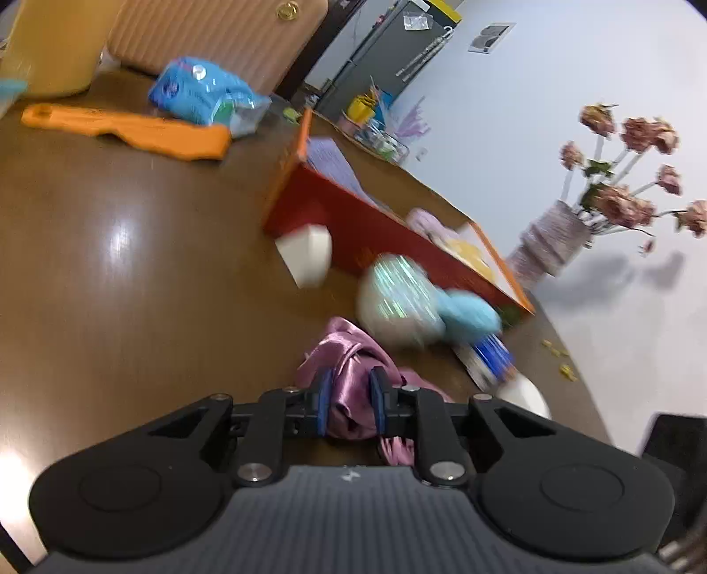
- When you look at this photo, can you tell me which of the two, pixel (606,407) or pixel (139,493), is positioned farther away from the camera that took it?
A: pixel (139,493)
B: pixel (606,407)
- B: pixel (606,407)
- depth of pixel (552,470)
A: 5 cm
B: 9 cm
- A: 5 cm
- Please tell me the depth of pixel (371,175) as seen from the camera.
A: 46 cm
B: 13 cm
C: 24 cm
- A: 46 cm
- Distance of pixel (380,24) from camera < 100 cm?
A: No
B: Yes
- A: No
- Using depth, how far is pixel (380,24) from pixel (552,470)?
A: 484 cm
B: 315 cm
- B: 315 cm
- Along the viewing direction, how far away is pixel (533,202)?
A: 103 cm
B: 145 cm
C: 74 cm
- A: 103 cm
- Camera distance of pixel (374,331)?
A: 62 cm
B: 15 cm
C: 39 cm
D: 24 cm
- D: 24 cm
